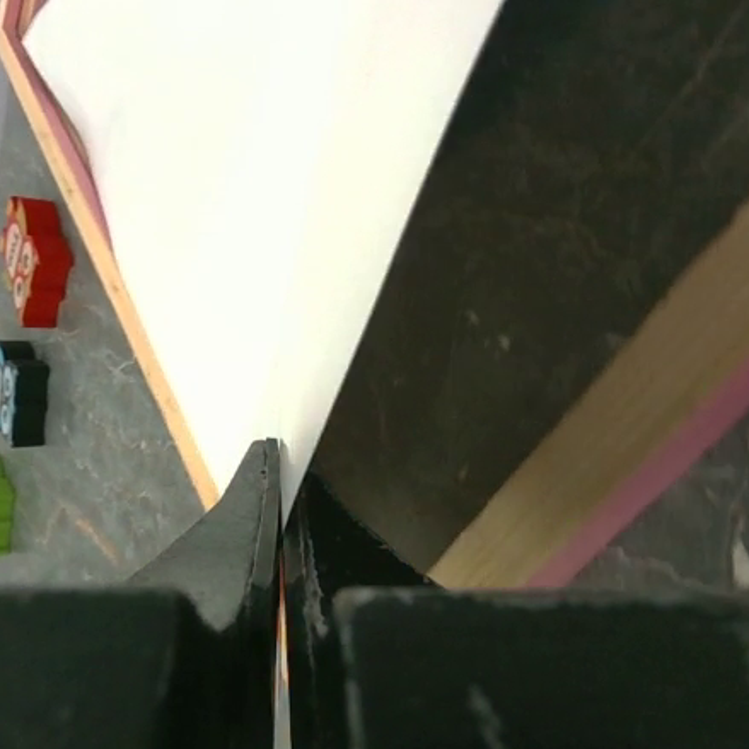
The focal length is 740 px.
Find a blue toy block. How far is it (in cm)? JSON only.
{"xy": [17, 394], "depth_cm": 41.1}
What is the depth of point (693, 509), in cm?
12.9
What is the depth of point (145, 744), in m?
0.03
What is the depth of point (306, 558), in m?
0.09
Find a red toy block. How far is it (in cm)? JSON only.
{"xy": [34, 258], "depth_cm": 37.9}
